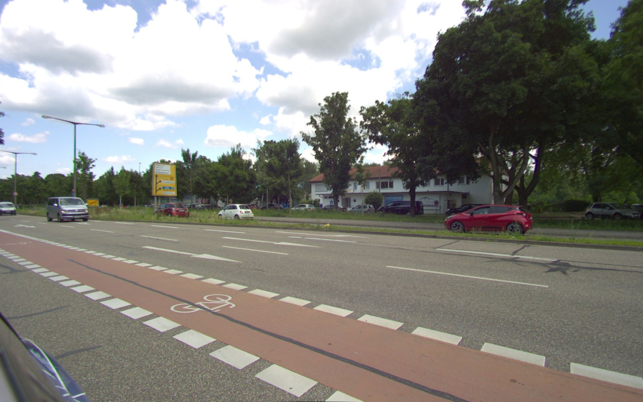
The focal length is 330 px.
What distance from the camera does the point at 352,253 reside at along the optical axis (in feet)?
30.5

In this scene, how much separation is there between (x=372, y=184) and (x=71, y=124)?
45.5 metres

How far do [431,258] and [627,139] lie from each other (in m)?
24.4

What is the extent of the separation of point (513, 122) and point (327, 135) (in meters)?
22.3

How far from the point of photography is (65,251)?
34.4 ft

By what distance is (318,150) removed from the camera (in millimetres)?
39834

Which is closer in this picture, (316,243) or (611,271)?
(611,271)

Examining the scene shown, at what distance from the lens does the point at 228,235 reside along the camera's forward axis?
582 inches

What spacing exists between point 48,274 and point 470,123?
20305mm

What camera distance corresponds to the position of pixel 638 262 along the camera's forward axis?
7533 mm

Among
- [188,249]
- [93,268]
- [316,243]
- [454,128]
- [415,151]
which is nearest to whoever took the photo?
[93,268]

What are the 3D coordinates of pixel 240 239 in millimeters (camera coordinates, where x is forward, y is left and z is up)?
(13132, 2976, -1513)

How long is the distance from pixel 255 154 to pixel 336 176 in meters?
29.6

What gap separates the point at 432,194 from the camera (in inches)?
1826

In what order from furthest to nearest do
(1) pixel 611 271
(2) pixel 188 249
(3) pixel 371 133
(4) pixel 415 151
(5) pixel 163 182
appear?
1. (5) pixel 163 182
2. (3) pixel 371 133
3. (4) pixel 415 151
4. (2) pixel 188 249
5. (1) pixel 611 271

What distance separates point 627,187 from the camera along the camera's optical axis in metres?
42.6

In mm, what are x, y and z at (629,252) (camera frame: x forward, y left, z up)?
(8879, -8311, -1364)

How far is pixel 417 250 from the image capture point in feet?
31.7

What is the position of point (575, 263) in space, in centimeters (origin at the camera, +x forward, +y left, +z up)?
(753, -583, -139)

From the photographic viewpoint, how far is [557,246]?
409 inches

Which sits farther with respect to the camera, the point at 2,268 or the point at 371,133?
the point at 371,133

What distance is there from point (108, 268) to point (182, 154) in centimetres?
4301

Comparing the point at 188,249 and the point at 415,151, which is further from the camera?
the point at 415,151
